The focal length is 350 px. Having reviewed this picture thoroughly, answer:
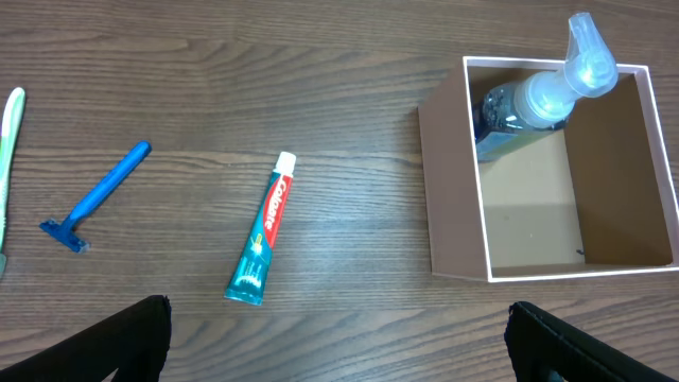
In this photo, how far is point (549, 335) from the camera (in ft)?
0.253

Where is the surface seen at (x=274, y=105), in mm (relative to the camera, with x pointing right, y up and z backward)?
(-70, 91, -363)

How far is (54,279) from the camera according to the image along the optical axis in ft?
0.989

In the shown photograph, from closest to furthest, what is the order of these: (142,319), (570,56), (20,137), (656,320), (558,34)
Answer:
(142,319) < (570,56) < (20,137) < (656,320) < (558,34)

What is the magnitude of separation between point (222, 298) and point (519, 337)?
0.285 m

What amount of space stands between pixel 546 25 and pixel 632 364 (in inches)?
19.60

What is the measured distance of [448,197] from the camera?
0.316m

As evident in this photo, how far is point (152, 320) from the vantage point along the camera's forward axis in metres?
0.086

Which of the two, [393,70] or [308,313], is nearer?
[308,313]

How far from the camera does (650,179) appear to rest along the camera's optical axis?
311mm

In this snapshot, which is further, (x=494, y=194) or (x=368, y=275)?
(x=494, y=194)

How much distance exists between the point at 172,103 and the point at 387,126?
0.225 metres

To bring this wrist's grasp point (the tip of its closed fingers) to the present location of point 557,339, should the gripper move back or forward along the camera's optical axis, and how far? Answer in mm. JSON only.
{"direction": "back", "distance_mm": 21}

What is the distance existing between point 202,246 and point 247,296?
0.065 meters

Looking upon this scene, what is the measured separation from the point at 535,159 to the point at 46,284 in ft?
1.672

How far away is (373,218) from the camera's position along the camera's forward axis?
1.170 feet

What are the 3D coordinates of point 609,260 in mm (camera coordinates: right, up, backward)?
(280, -71, -354)

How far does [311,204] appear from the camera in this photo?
1.147 ft

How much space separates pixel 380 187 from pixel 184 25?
0.271m

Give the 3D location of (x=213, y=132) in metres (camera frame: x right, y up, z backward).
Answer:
(-0.128, 0.061, -0.348)

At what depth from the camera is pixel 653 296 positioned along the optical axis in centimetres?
39.0

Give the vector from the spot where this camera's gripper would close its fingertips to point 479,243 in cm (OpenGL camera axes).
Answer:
(10.8, -0.6, -17.2)

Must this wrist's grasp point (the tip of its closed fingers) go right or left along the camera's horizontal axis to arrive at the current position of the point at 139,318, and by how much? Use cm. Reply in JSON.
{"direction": "left", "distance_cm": 4.6}

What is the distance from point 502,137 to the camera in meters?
0.297

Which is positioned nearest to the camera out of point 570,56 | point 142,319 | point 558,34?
point 142,319

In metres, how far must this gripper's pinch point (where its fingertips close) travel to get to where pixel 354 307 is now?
0.255

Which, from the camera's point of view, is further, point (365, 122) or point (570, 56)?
point (365, 122)
